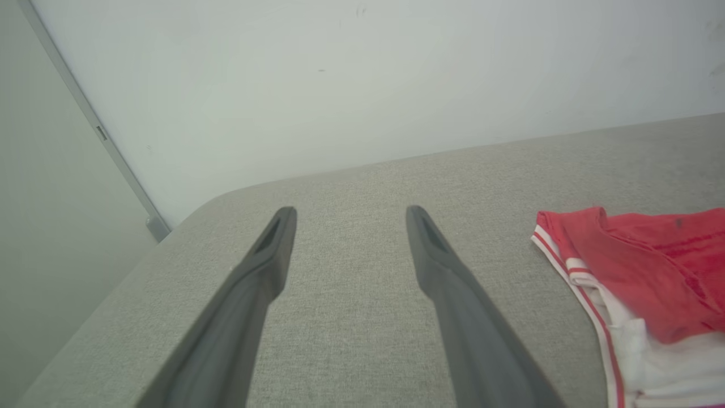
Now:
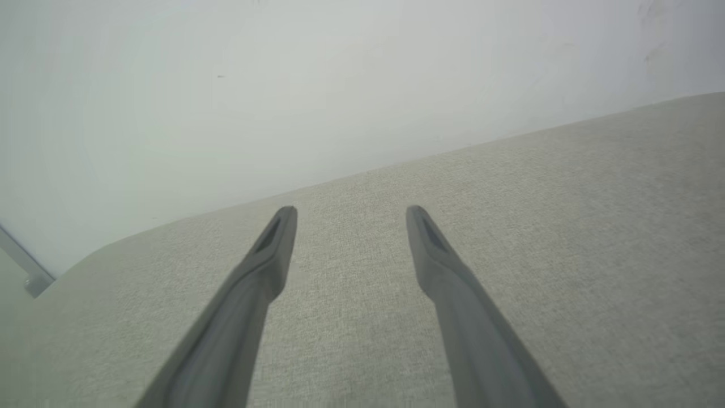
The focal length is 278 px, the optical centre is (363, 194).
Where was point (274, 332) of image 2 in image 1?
[381, 238]
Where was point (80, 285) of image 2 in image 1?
[224, 212]
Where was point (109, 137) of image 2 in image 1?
[230, 111]
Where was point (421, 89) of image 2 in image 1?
[487, 87]
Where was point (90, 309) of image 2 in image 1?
[240, 225]
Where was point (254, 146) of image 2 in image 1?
[339, 127]
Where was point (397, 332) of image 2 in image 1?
[465, 242]
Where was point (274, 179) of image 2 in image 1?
[351, 156]
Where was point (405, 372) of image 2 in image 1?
[471, 260]
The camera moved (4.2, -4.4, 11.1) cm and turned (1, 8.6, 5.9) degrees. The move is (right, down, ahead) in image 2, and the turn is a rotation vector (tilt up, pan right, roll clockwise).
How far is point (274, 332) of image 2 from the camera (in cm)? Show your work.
In image 1: (381, 238)
Lens distortion: small
Corrected for the turn = (381, 238) rotated by (-1, -8.6, -5.9) degrees = (344, 243)
Disparity in y = 243 - 332 = -89 px
Pixels from centre = 243 - 194 = 49 px
Depth = (focal length * move down - pixels from centre * move ahead) / disparity = (278 * (-4.4) - 49 * 11.1) / (-89) = (-1223.2 - 543.9) / (-89) = -1767.1 / (-89) = 19.9 cm
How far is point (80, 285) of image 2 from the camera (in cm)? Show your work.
In image 1: (224, 212)
Lens distortion: too large to triangulate
Depth ~ 31.3 cm
